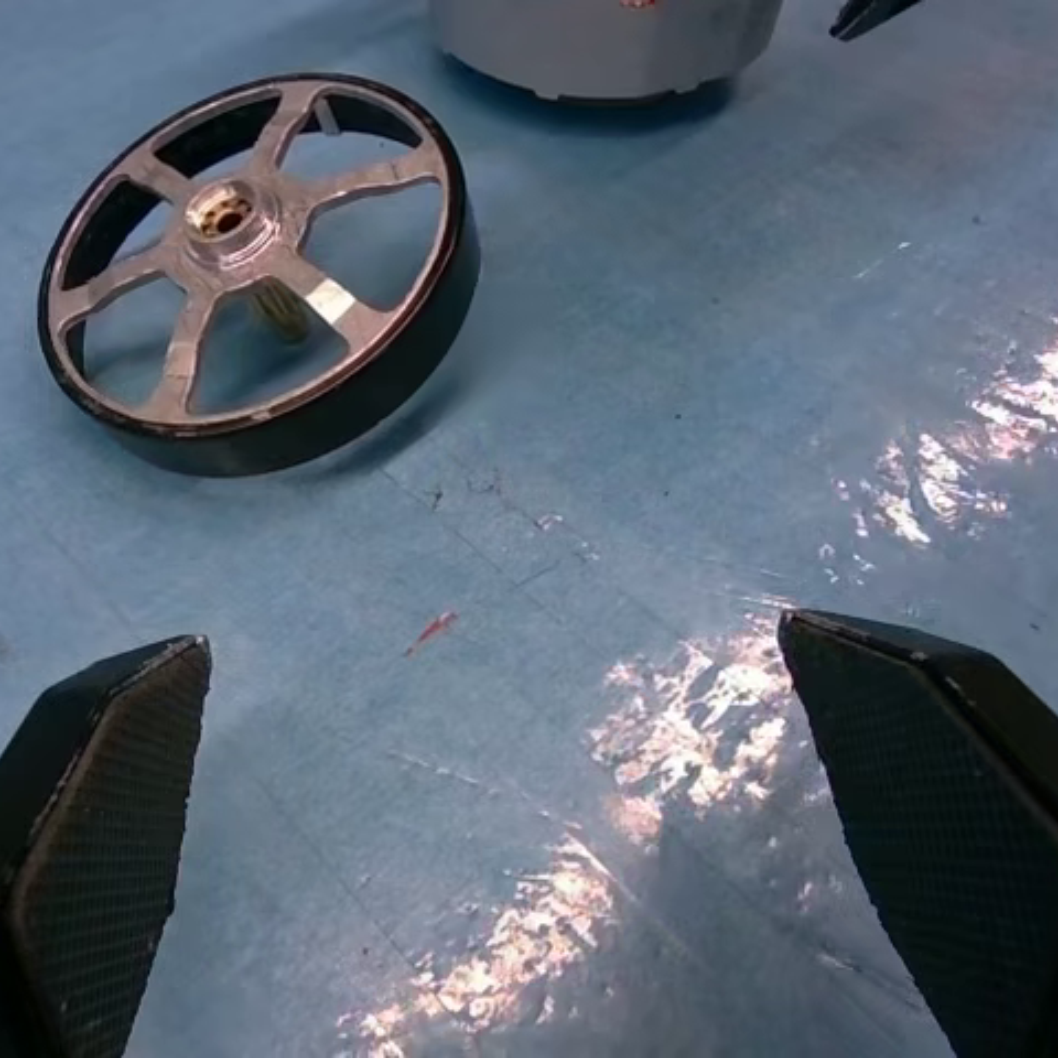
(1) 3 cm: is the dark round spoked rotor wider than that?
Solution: Yep
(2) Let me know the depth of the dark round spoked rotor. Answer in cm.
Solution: About 14.1 cm from the camera.
